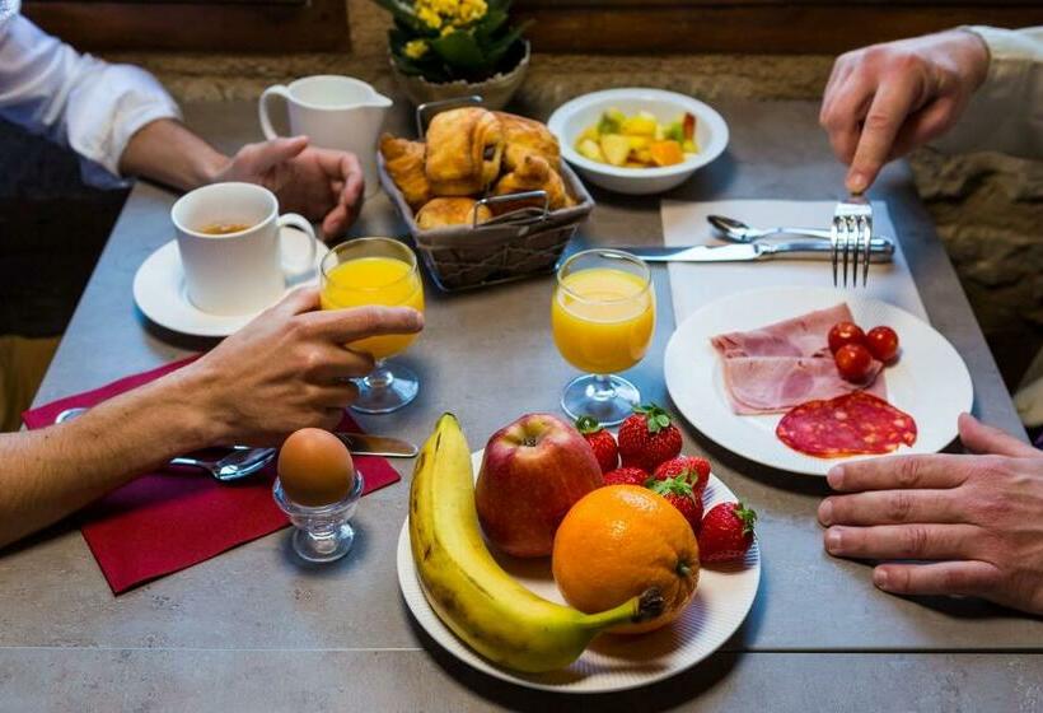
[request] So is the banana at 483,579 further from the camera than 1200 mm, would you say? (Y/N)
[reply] N.
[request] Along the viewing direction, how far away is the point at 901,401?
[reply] 108.0 cm.
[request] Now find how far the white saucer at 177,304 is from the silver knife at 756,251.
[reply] 44.7 cm.
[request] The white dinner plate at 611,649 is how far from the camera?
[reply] 89.6 cm.
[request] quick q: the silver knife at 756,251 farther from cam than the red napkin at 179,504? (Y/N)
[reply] Y.
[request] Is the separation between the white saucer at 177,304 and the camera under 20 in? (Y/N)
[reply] N.
